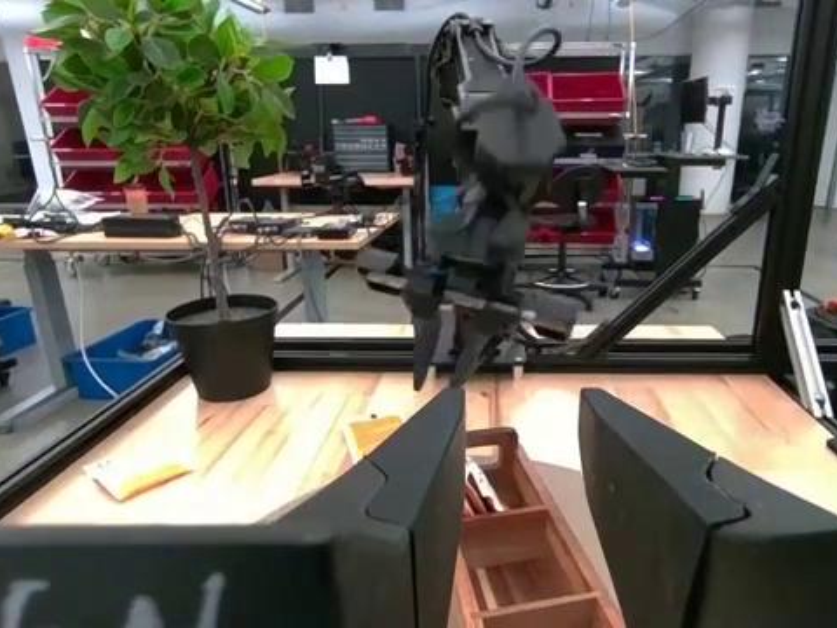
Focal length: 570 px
to reach the tray near column 529, row 585 the gripper should move how much each direction in its frame
right by 2.5 cm / down by 22.8 cm / forward by 18.4 cm

